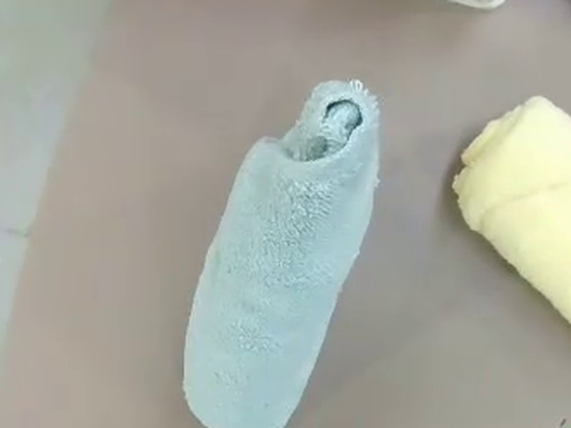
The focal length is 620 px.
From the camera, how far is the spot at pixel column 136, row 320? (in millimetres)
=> 397 mm or so.
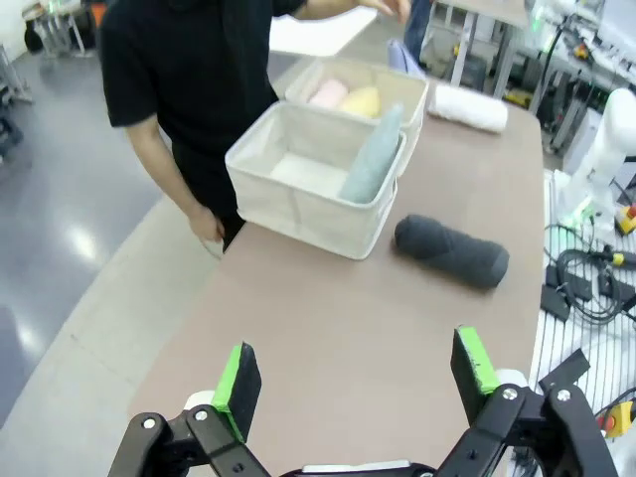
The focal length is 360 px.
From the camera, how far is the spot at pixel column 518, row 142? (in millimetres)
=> 862 mm or so.
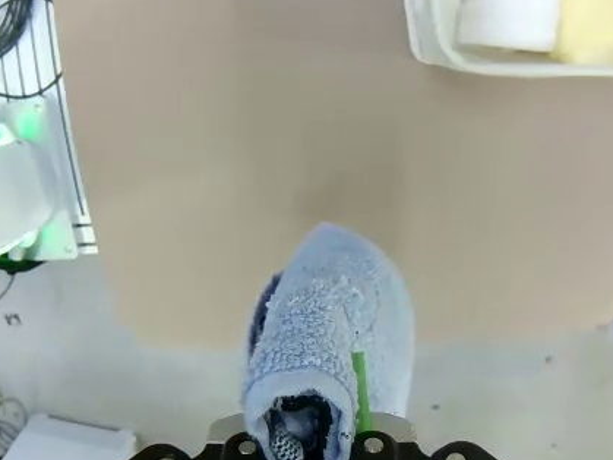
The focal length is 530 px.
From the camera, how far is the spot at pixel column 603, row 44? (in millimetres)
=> 373 mm or so.
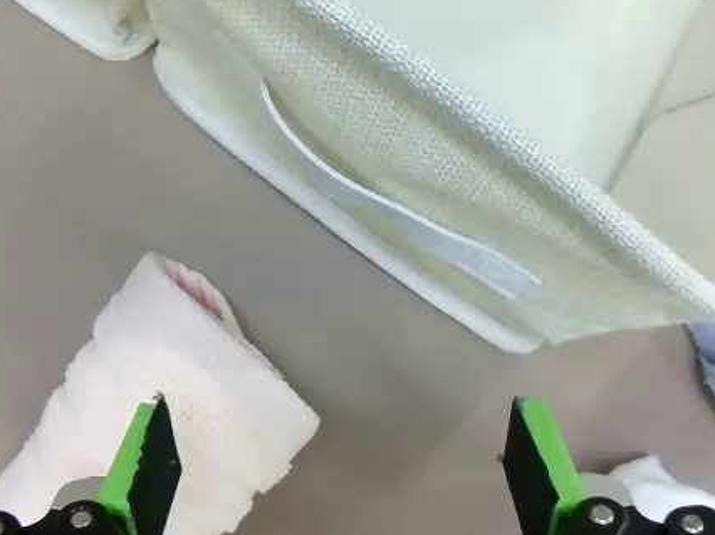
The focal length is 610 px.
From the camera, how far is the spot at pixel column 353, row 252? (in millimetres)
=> 260 mm or so.
